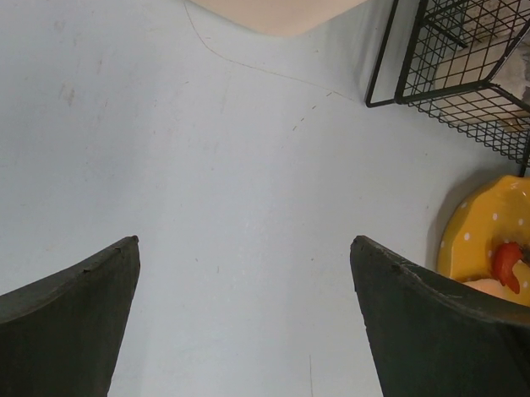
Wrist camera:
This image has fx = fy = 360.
How far is the yellow plate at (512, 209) displaced sideways from the gripper fingers? (in millimetres) Digits only. Count right as positive.
+303
How far forward is the yellow plate, measured from the fingertips along where the gripper points? (in millimetres) Digits only.
171
